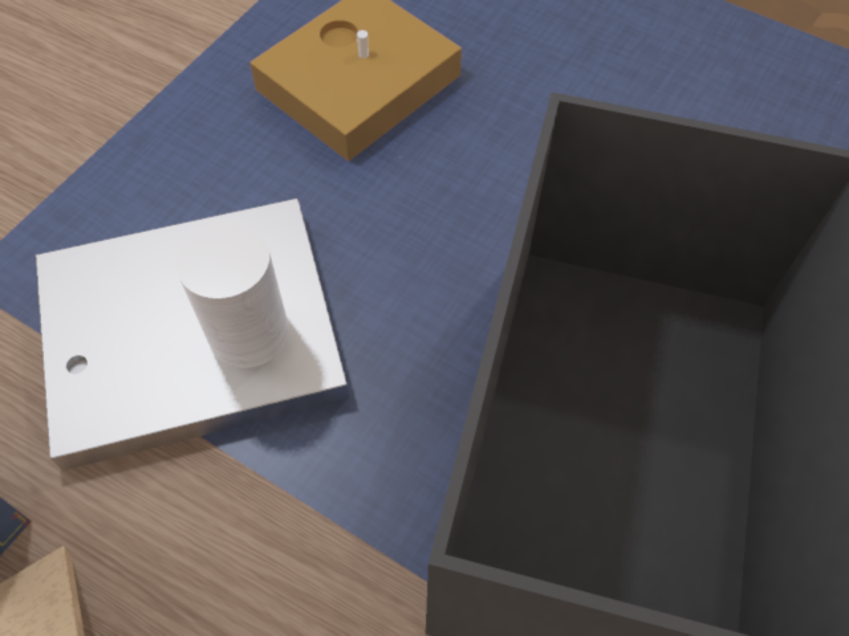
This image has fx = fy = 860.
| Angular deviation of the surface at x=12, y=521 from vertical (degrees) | 0° |
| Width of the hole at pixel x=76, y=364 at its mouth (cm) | 1.0 cm |
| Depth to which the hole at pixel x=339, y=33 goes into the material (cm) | 0.6 cm |
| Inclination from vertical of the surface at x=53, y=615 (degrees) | 49° |
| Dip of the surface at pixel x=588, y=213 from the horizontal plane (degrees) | 90° |
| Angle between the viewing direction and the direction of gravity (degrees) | 30° |
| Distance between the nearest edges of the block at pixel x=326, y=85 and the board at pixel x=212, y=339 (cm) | 4.7 cm |
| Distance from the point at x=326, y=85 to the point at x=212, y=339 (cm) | 18.6 cm |
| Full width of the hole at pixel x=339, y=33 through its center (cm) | 2.4 cm |
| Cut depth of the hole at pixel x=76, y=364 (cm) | 0.6 cm |
